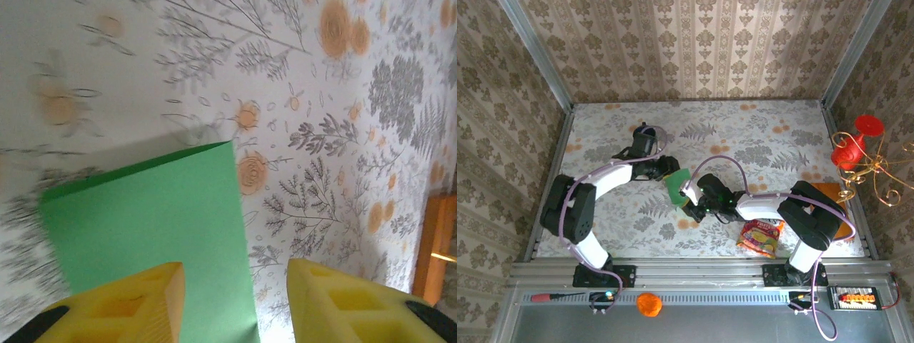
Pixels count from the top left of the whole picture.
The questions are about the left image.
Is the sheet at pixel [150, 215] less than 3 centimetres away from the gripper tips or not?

No

